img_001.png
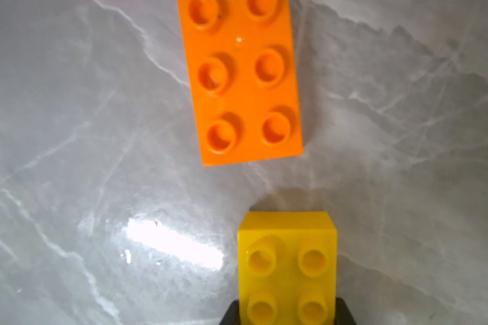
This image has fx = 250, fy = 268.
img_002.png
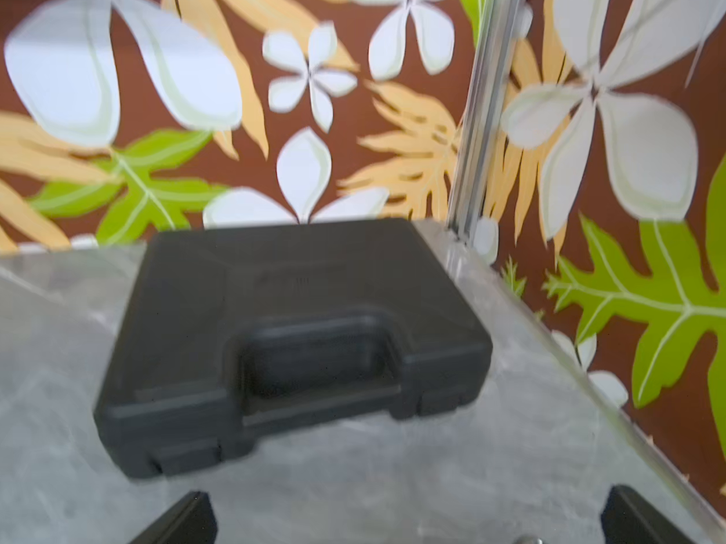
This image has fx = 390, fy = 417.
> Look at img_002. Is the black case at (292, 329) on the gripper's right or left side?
left
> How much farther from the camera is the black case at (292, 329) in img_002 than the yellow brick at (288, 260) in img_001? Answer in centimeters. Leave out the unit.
17
